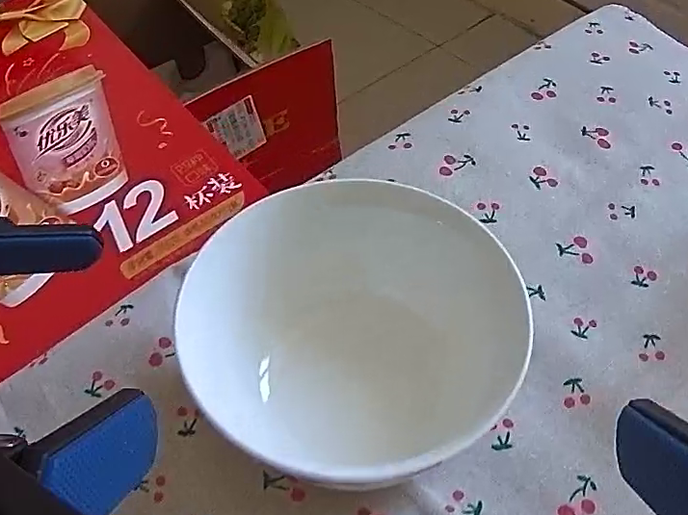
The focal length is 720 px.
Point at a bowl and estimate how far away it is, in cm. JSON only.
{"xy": [352, 337], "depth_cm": 27.0}
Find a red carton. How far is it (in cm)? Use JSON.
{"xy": [30, 111], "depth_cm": 40.8}
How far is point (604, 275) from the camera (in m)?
0.30
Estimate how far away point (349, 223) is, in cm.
25.7
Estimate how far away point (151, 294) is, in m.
0.29
